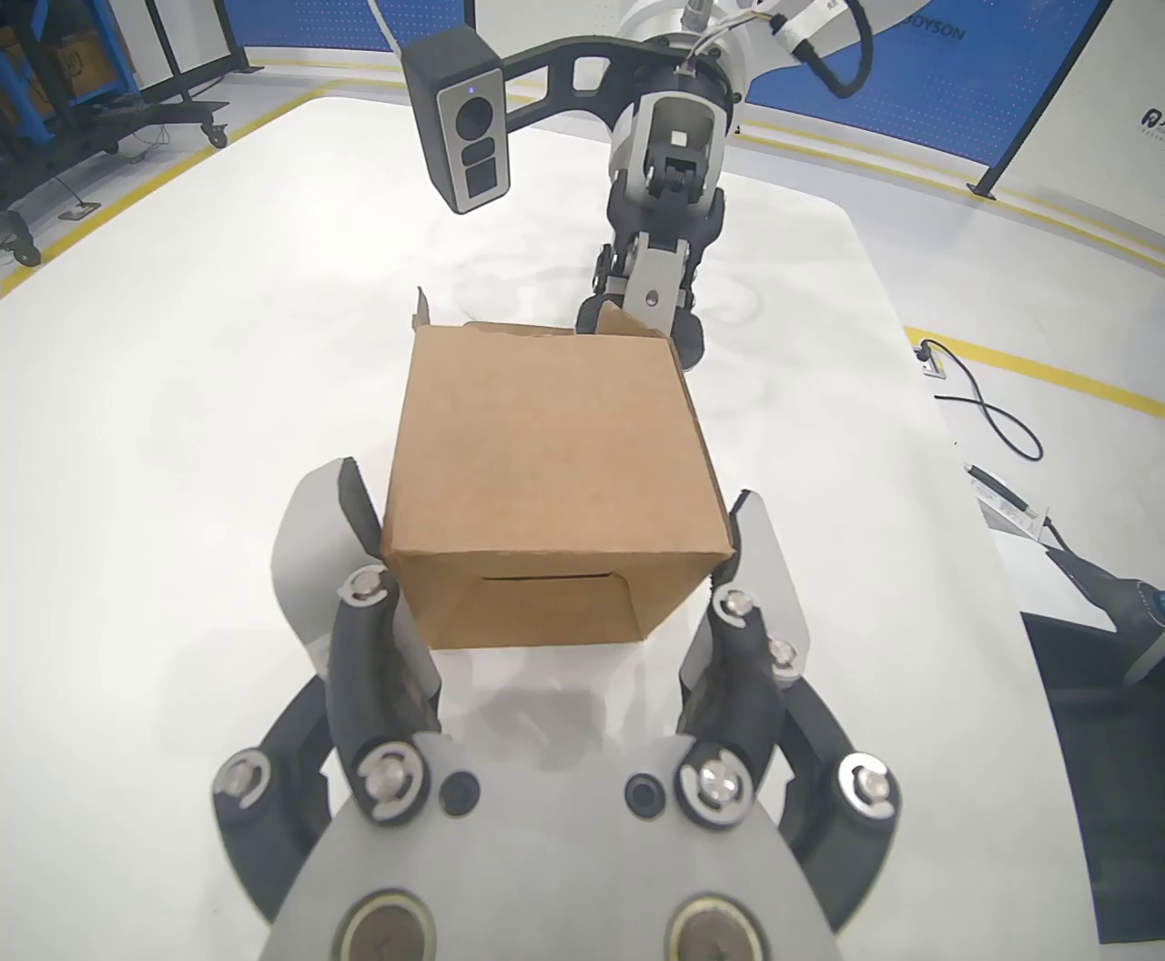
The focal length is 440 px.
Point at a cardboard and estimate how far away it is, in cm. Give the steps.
Location: (556, 505)
Edges: (392, 468), (718, 488)
Apparent span = sqrt((718 - 392)^2 + (488 - 468)^2) = 327 px
True span ≈ 7.9 cm
Distance = focal length * true span / apparent span = 440 * 7.9 / 327 = 10.6 cm
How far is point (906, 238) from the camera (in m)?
1.78
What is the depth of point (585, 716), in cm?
15.1
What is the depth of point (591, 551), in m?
0.10
